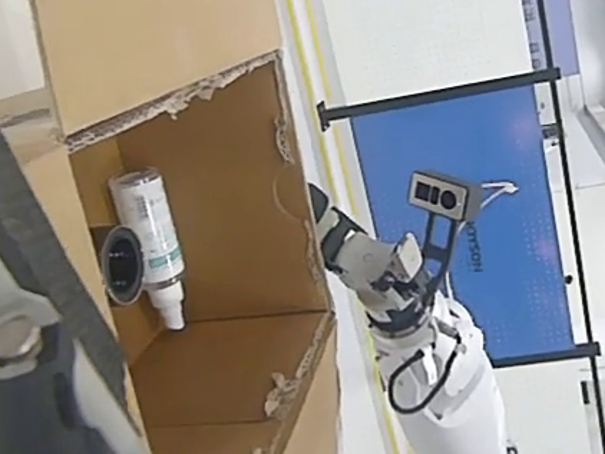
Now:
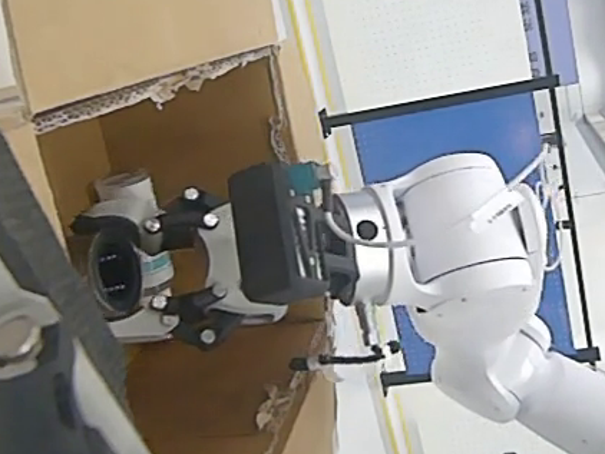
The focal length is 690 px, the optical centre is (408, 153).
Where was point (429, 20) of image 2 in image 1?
[428, 12]
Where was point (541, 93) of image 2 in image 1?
[541, 86]
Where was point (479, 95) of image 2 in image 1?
[479, 88]
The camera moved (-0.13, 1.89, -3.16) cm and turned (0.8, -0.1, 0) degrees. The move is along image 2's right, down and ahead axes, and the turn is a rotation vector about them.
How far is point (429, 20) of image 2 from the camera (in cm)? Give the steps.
In image 1: (428, 12)
Lens distortion: small
With the camera's turn undone = (428, 12) rotated by (-0.8, 0.1, 0) degrees = (429, 22)
Parallax in y = 22 - 20 = 2 px, too small to triangulate
Estimated depth ~ 318.1 cm
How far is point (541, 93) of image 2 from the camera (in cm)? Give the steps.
In image 1: (541, 86)
Lens distortion: small
With the camera's turn undone = (541, 86) rotated by (-0.8, 0.1, 0) degrees = (542, 96)
Parallax in y = 96 - 93 = 3 px, too small to triangulate
Estimated depth ~ 327.2 cm
